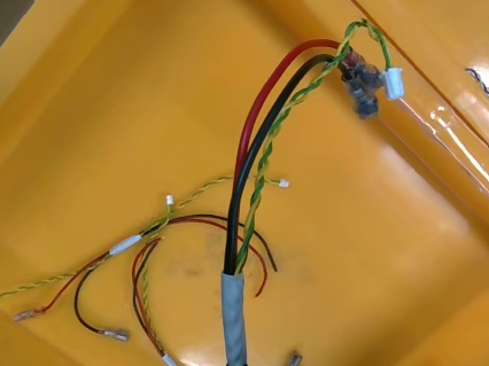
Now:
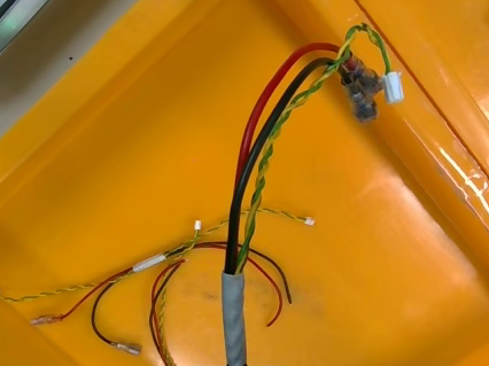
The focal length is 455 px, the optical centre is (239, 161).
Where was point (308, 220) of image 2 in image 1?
[282, 183]
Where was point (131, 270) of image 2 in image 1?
[108, 254]
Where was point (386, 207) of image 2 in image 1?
[361, 160]
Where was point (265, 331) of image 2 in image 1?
[253, 301]
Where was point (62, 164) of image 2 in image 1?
[23, 152]
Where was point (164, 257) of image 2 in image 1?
[140, 237]
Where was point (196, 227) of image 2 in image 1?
[168, 202]
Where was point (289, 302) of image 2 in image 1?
[275, 270]
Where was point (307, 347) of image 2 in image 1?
[298, 314]
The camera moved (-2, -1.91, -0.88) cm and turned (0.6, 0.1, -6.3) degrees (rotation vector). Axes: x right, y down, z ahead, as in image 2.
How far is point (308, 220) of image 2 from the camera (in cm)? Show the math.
In image 1: (282, 183)
Lens distortion: small
Without the rotation = (282, 183) rotated by (-0.6, -0.1, 6.3) degrees = (278, 192)
Parallax in x = 278 - 308 = -30 px
Pixels from centre = 278 - 239 = 39 px
Depth = (focal length * move right - pixels from centre * move ahead) / parallax = (455 * (-2) - 39 * (-0.88)) / (-30) = (-910 - (-34.32)) / (-30) = -875.68 / (-30) = 29.2 cm
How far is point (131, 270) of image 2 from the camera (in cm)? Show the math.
In image 1: (108, 254)
Lens distortion: small
Without the rotation = (108, 254) rotated by (-0.6, -0.1, 6.3) degrees = (97, 244)
Parallax in x = 97 - 131 = -34 px
Pixels from centre = 97 - 239 = -142 px
Depth = (focal length * move right - pixels from centre * move ahead) / parallax = (455 * (-2) - (-142) * (-0.88)) / (-34) = (-910 - 124.96) / (-34) = -1034.96 / (-34) = 30.4 cm
